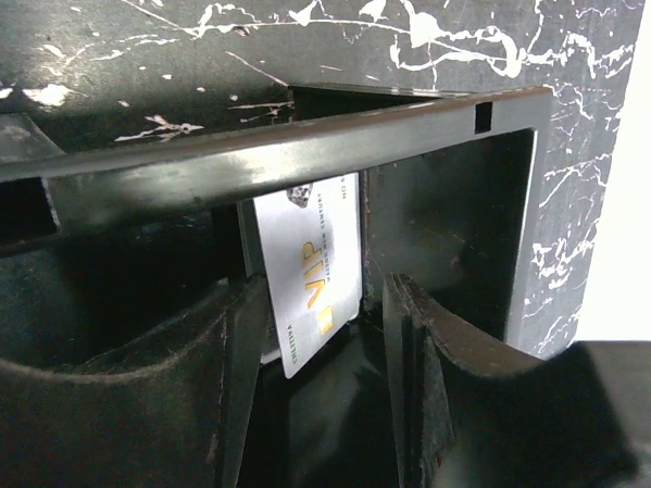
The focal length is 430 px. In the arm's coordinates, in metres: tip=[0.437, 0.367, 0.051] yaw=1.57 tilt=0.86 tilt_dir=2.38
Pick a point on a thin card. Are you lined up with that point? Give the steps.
Thin card: pixel (308, 222)
Going straight down, the gripper lands at: (300, 266)
Offset right in the image ~ 0.004 m
Offset up in the image ~ 0.017 m
Image right, in the arm's axes = (cos(yaw), sin(yaw)) = (cos(1.57), sin(1.57)) = (0.001, 1.000)
Image up, in the arm's axes = (-sin(yaw), cos(yaw)) = (-1.000, 0.001)
Move = offset right * image right + offset up * image up = 0.004 * (0.001, 1.000) + 0.017 * (-1.000, 0.001) = (-0.017, 0.004) m
Target = tip + move = (0.437, 0.367) + (-0.017, 0.004) = (0.420, 0.371) m
Distance to move = sqrt((-0.017)**2 + 0.004**2) = 0.017 m
Lined up (within 0.02 m)? 0.017 < 0.02, so yes
